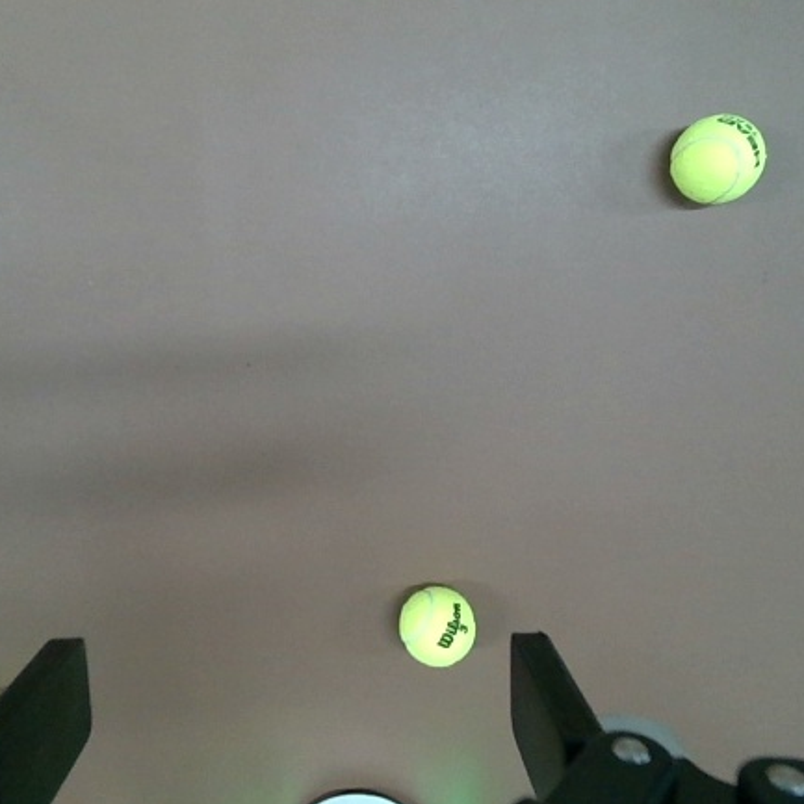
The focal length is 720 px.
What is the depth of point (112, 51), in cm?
57.8
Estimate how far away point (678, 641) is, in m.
0.679
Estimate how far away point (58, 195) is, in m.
0.604
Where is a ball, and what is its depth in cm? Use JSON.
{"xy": [717, 158], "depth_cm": 53.3}
